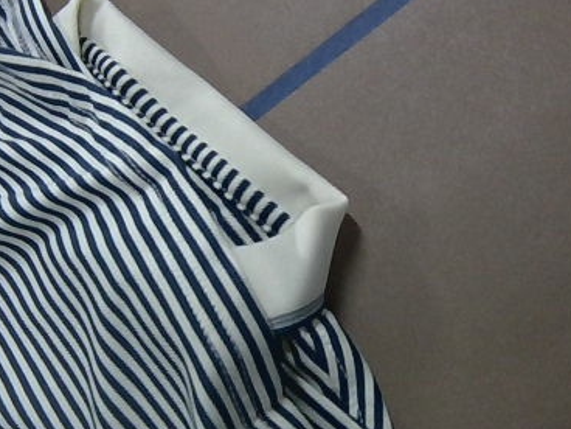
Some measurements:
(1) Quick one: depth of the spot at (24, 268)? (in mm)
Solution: approx. 289 millimeters
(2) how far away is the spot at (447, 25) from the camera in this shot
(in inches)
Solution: approx. 11.0 inches
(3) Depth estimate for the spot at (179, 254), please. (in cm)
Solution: approx. 25.3 centimeters
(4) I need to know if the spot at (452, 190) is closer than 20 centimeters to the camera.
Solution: no
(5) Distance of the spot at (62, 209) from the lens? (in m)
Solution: approx. 0.281 meters
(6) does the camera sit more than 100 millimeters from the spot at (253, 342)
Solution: yes
